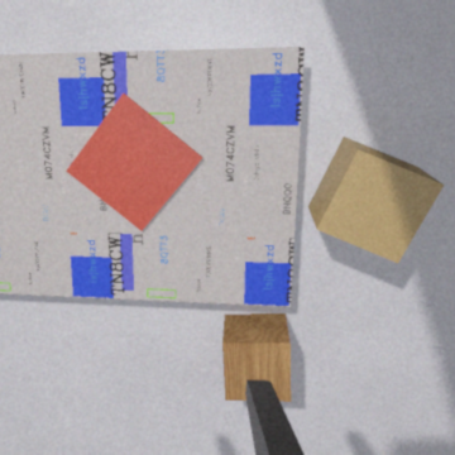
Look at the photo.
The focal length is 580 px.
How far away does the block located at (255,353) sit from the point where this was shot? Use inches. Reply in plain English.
Its depth is about 11.7 inches.

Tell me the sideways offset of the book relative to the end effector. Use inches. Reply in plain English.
Maybe 1.2 inches left.

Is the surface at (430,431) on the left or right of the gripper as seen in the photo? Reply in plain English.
Easy: right.

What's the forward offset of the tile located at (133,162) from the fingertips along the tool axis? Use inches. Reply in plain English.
Still 6.5 inches.

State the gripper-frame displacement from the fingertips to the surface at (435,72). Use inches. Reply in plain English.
You'd move 5.8 inches right, 1.6 inches up and 6.6 inches forward.

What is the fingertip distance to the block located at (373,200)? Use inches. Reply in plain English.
Roughly 6.5 inches.

